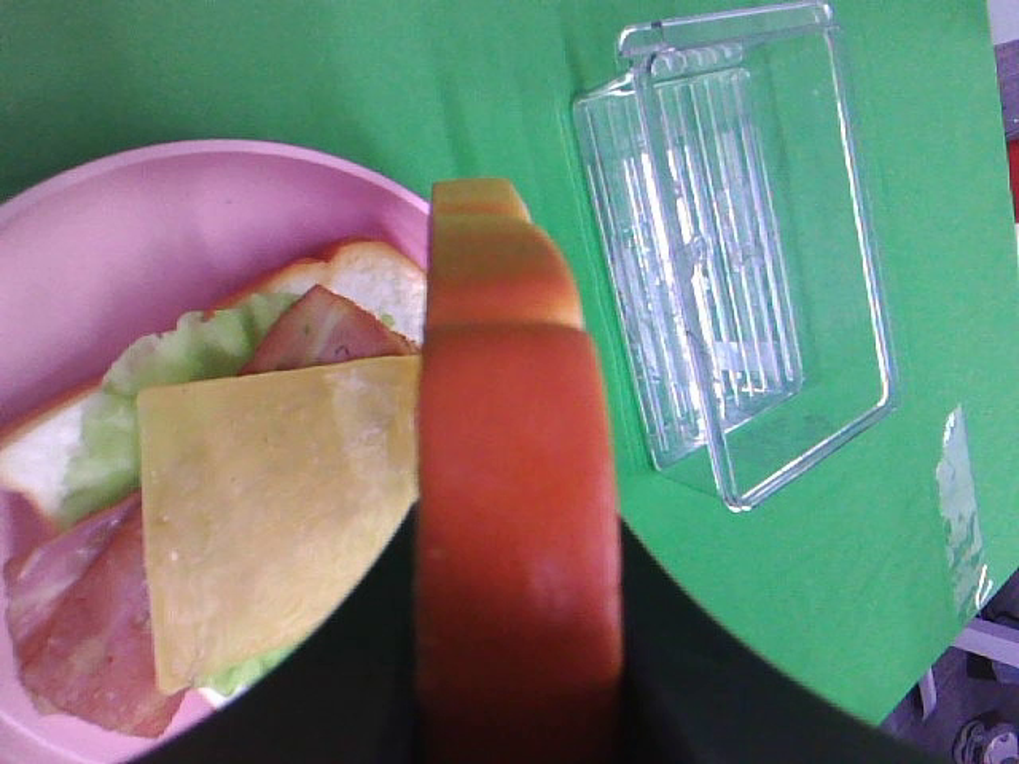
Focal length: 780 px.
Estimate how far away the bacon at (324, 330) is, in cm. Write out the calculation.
Actual span ≈ 2.4 cm
Endpoints: (319, 285), (329, 364)
Apparent span = sqrt((329 - 319)^2 + (364 - 285)^2) = 80 px
Distance from the camera = focal length * actual span / apparent span = 780 * 2.4 / 80 = 23.4 cm
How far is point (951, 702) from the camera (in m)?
1.544
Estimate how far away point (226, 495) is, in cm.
21.7
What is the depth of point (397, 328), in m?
0.256
